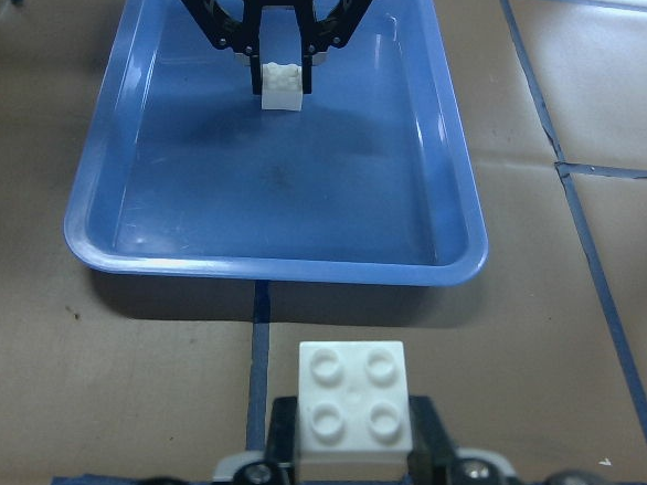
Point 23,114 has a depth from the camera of 38.0 centimetres.
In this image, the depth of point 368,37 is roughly 48.1 centimetres.
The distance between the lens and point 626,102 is 48.5 centimetres.
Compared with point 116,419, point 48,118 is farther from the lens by 10.4 centimetres.
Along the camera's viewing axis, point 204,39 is 44.9 centimetres out.
